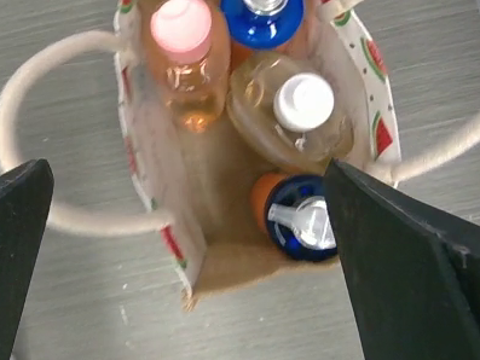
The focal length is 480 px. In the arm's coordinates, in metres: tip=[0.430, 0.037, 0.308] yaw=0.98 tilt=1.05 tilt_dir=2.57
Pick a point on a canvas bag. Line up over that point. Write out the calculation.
Canvas bag: at (145, 151)
Spot straight below the gripper: (203, 188)
Error right in the picture ≈ -0.037 m
Error up in the picture ≈ 0.022 m
Picture right, in the arm's axes = (cos(yaw), sin(yaw)) = (cos(0.98), sin(0.98)) = (0.557, 0.830)
Picture up, in the arm's axes = (-sin(yaw), cos(yaw)) = (-0.830, 0.557)
Move = error right × picture right + error up × picture up = -0.037 × (0.557, 0.830) + 0.022 × (-0.830, 0.557) = (-0.039, -0.018) m
Goal = tip + move = (0.430, 0.037) + (-0.039, -0.018) = (0.391, 0.019) m
Length of the move = √((-0.039)² + (-0.018)²) = 0.043 m
Lined up to begin with (within 0.02 m)? 0.043 ≥ 0.02, so no
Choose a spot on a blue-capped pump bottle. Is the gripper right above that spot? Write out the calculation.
Blue-capped pump bottle: at (262, 6)
Spot straight below the gripper: (203, 188)
Error right in the picture ≈ 0.040 m
Error up in the picture ≈ 0.106 m
Picture right, in the arm's axes = (cos(yaw), sin(yaw)) = (cos(0.98), sin(0.98)) = (0.557, 0.830)
Picture up, in the arm's axes = (-sin(yaw), cos(yaw)) = (-0.830, 0.557)
Move = error right × picture right + error up × picture up = 0.040 × (0.557, 0.830) + 0.106 × (-0.830, 0.557) = (-0.066, 0.092) m
Goal = tip + move = (0.430, 0.037) + (-0.066, 0.092) = (0.364, 0.129) m
Length of the move = √((-0.066)² + 0.092²) = 0.113 m
Lined up (within 0.02 m)? 0.113 ≥ 0.02, so no
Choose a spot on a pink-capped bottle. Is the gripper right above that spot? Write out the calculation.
Pink-capped bottle: at (190, 54)
Spot straight below the gripper: (203, 188)
Error right in the picture ≈ -0.003 m
Error up in the picture ≈ 0.067 m
Picture right, in the arm's axes = (cos(yaw), sin(yaw)) = (cos(0.98), sin(0.98)) = (0.557, 0.830)
Picture up, in the arm's axes = (-sin(yaw), cos(yaw)) = (-0.830, 0.557)
Move = error right × picture right + error up × picture up = -0.003 × (0.557, 0.830) + 0.067 × (-0.830, 0.557) = (-0.057, 0.035) m
Goal = tip + move = (0.430, 0.037) + (-0.057, 0.035) = (0.373, 0.072) m
Length of the move = √((-0.057)² + 0.035²) = 0.067 m
Lined up (within 0.02 m)? 0.067 ≥ 0.02, so no
